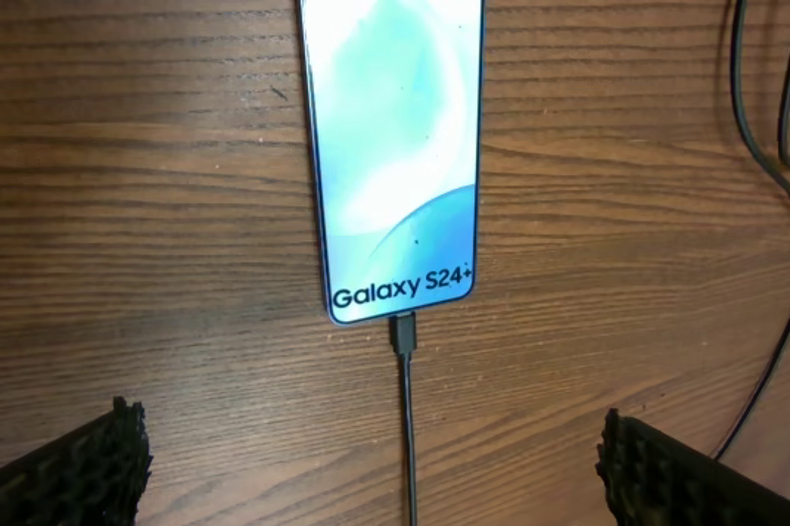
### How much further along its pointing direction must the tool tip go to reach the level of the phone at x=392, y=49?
132 mm

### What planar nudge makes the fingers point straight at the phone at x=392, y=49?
6 mm right; 66 mm up

